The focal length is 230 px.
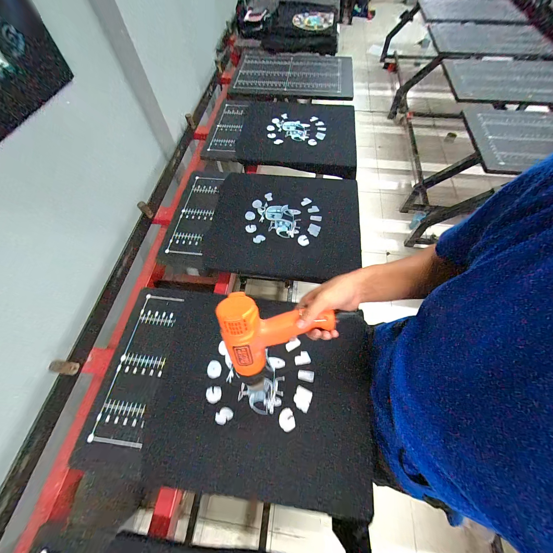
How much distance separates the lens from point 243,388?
1.713 ft

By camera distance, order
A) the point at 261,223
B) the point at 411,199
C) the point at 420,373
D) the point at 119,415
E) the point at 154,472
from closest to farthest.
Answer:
the point at 420,373 → the point at 154,472 → the point at 119,415 → the point at 261,223 → the point at 411,199

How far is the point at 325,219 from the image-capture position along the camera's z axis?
749mm

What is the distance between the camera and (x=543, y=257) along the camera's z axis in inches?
12.60

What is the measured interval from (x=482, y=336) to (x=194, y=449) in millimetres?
555

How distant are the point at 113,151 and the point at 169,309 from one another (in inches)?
26.97

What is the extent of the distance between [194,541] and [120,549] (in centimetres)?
12.6

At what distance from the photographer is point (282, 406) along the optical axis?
50.4 cm

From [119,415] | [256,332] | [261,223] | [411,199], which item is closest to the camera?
[256,332]

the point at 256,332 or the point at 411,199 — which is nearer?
the point at 256,332

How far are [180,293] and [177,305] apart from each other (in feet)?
0.119

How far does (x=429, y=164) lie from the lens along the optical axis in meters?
2.253

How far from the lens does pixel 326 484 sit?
434mm

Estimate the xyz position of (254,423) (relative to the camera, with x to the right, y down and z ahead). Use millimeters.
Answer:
(-46, 308, 491)

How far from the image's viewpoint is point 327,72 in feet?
4.128

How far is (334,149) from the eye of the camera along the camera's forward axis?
1037mm

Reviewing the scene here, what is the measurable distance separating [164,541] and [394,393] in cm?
49.7

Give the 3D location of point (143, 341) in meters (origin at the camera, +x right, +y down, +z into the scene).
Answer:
(-0.329, 0.162, 0.579)

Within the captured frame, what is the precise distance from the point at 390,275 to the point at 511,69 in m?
1.479

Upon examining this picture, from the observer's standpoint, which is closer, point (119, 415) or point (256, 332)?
point (256, 332)

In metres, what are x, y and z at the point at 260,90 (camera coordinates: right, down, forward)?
(-0.080, -0.926, 1.166)

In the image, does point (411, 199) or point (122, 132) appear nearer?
point (122, 132)

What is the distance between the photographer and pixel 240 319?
34.5cm
